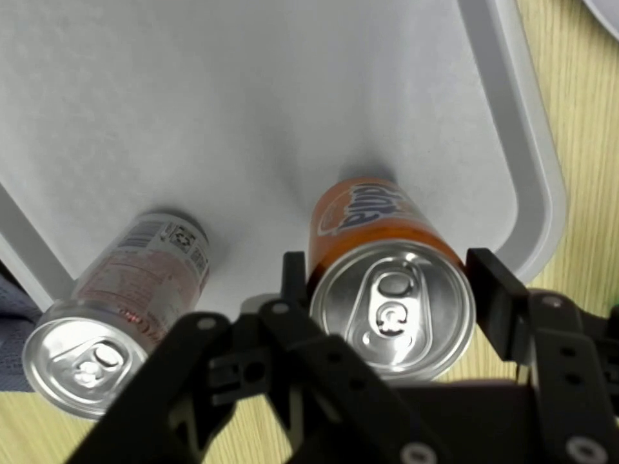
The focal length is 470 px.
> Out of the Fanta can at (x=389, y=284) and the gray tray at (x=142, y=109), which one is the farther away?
the gray tray
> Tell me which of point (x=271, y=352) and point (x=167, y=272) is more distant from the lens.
point (x=167, y=272)
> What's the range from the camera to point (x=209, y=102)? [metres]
0.248 meters
